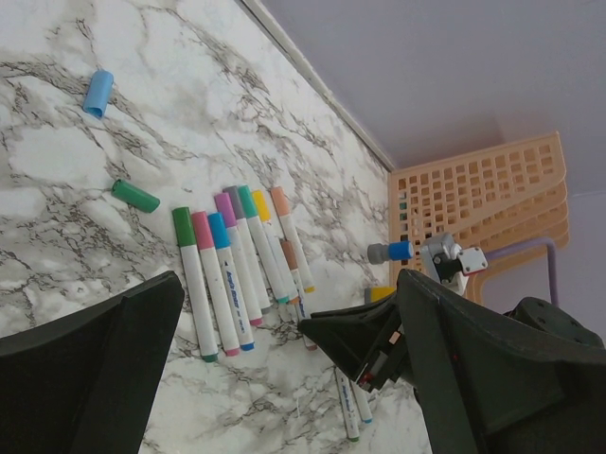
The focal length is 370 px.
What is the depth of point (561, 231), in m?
0.716
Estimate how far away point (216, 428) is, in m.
0.290
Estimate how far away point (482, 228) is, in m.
0.648
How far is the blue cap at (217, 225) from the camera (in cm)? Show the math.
Physical span ≈ 3.0 cm
Endpoints: (214, 213), (223, 247)
Span in pixels = √((223 - 214)² + (247 - 213)²) = 35 px
Depth = focal length × physical span / span in pixels = 370 × 3.0 / 35 = 31.7 cm
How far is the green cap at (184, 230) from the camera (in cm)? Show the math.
Physical span ≈ 3.0 cm
Endpoints: (180, 207), (187, 245)
Span in pixels = √((187 - 180)² + (245 - 207)²) = 39 px
Depth = focal length × physical span / span in pixels = 370 × 3.0 / 39 = 28.5 cm
